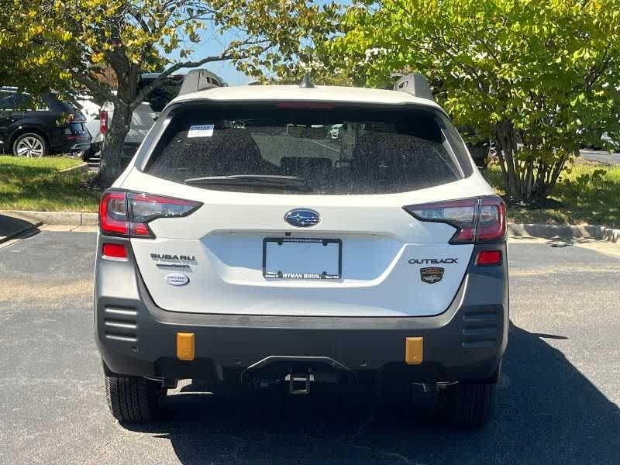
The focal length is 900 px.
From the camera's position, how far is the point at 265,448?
434cm

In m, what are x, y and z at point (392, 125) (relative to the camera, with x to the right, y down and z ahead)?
(0.38, -0.49, 4.17)

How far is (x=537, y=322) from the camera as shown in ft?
23.6

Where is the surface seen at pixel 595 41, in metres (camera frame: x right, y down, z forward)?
(3.86, -2.58, 12.20)

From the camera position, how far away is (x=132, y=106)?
47.9ft

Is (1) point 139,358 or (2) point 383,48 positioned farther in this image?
(2) point 383,48

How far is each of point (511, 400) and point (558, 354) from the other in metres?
1.19

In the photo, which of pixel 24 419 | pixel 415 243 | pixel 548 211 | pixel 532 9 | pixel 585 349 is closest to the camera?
pixel 415 243

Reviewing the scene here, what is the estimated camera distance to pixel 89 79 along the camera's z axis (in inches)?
574

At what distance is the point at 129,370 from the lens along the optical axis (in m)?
3.98

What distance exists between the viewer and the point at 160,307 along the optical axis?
12.6 ft

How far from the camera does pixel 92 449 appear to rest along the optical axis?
4277 mm

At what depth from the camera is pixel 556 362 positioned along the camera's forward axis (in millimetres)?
6016

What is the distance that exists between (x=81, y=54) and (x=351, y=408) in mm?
10539

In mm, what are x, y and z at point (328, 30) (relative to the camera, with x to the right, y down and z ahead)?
(301, -3201, 14312)

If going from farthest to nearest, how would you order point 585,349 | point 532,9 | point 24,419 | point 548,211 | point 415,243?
1. point 548,211
2. point 532,9
3. point 585,349
4. point 24,419
5. point 415,243

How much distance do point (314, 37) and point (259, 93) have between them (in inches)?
403

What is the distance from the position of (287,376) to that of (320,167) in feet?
3.03

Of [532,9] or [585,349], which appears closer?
[585,349]

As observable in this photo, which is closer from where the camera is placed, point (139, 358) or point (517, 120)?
point (139, 358)

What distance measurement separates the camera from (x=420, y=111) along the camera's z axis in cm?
420

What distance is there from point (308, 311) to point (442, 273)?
591mm

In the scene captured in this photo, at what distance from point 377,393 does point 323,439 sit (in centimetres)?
82
